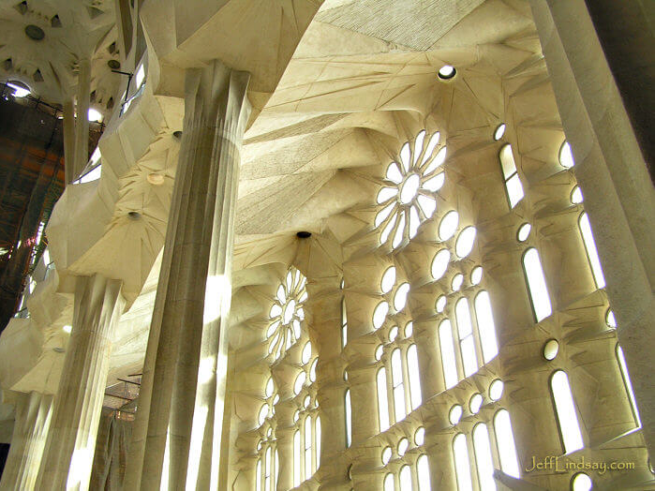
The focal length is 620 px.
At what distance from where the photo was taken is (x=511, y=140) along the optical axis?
11.3 metres

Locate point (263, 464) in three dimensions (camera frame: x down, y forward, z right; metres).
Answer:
(6.44, 18.39, -1.88)

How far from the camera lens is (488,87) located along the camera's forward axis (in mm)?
12151

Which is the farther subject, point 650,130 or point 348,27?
point 348,27

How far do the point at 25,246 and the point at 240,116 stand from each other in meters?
18.2

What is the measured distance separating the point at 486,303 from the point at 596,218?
8746 mm

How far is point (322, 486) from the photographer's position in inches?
562

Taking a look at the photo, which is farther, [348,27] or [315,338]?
[315,338]

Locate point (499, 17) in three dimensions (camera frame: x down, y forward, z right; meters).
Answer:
(-4.01, 10.98, 3.03)

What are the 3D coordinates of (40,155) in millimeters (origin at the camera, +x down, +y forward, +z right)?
(-3641, 25148, -11546)

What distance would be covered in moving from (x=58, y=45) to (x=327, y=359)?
14.7 meters

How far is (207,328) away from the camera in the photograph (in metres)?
6.84

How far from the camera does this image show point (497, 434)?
1024cm

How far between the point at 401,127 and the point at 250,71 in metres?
7.26

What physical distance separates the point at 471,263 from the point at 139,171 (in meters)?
6.23

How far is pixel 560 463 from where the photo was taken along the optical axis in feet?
28.2

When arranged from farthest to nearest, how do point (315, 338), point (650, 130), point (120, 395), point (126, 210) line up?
point (120, 395)
point (315, 338)
point (126, 210)
point (650, 130)

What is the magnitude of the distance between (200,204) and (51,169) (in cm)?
2014

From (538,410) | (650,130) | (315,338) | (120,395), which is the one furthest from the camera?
(120,395)

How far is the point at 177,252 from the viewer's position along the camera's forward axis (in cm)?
724

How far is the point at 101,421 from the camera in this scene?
895 inches

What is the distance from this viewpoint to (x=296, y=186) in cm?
1538

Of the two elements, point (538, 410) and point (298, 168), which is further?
point (298, 168)
